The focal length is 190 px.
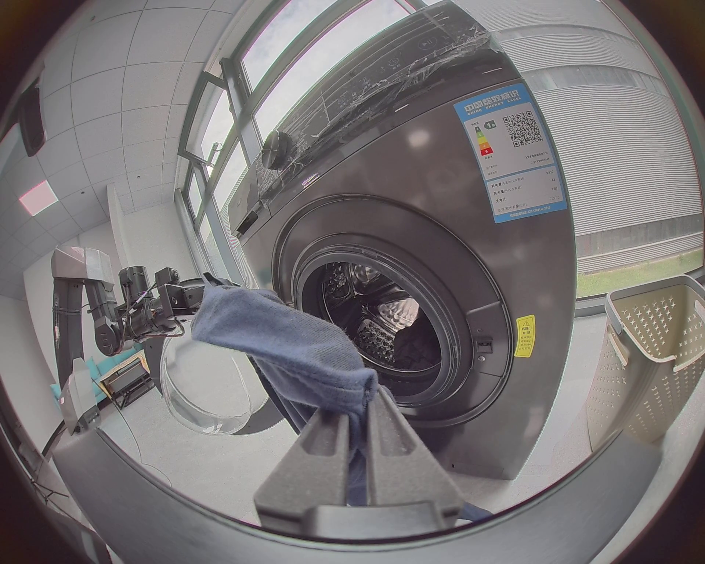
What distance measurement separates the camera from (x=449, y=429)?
10.67 inches

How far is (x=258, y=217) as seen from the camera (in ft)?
1.102

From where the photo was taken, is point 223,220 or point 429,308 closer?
point 429,308

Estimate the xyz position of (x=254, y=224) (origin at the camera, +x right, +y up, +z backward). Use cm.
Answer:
(-20.3, 11.9, -35.9)

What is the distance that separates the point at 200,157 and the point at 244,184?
2.696 meters

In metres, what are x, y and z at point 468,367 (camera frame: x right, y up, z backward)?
(0.150, -0.110, -0.212)

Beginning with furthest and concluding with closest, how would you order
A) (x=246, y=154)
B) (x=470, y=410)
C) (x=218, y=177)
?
1. (x=218, y=177)
2. (x=246, y=154)
3. (x=470, y=410)

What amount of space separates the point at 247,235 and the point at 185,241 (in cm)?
349.3

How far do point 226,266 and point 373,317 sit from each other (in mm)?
2425

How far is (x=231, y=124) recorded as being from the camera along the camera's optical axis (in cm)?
130.4

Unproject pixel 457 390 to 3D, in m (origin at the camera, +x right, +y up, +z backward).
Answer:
(0.154, -0.160, -0.235)

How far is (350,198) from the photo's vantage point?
0.213 metres

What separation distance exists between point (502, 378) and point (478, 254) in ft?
0.534

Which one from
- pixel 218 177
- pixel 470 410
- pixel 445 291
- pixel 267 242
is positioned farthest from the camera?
pixel 218 177

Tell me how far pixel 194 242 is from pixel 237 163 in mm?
1991

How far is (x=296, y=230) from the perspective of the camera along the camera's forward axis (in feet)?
0.969

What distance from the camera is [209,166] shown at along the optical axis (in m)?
1.769

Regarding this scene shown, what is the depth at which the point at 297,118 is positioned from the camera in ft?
0.669

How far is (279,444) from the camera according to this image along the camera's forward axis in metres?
0.614

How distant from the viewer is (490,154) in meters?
0.116

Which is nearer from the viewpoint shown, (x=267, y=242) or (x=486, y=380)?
(x=486, y=380)

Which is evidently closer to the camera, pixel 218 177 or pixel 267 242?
pixel 267 242

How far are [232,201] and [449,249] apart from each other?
0.469 meters
